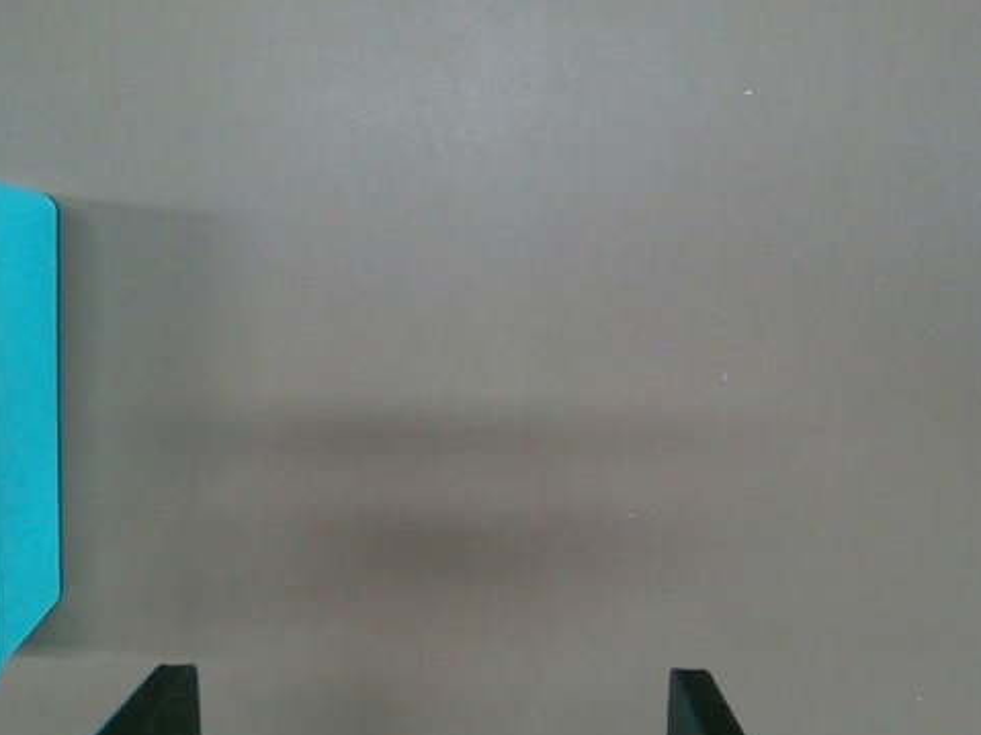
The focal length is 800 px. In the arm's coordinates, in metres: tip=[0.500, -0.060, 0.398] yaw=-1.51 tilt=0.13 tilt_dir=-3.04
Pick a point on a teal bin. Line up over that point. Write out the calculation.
Teal bin: pixel (23, 437)
Spot straight below the gripper: (469, 346)
Error right in the picture ≈ -0.286 m
Error up in the picture ≈ -0.043 m
Picture right, in the arm's axes = (cos(yaw), sin(yaw)) = (cos(-1.51), sin(-1.51)) = (0.061, -0.998)
Picture up, in the arm's axes = (-sin(yaw), cos(yaw)) = (0.998, 0.061)
Move = error right · picture right + error up · picture up = -0.286 · (0.061, -0.998) + (-0.043) · (0.998, 0.061) = (-0.060, 0.283) m
Target = tip + move = (0.500, -0.060) + (-0.060, 0.283) = (0.440, 0.223) m
Length of the move = √((-0.060)² + 0.283²) = 0.289 m
Already lined up (within 0.02 m)? 0.289 ≥ 0.02, so no
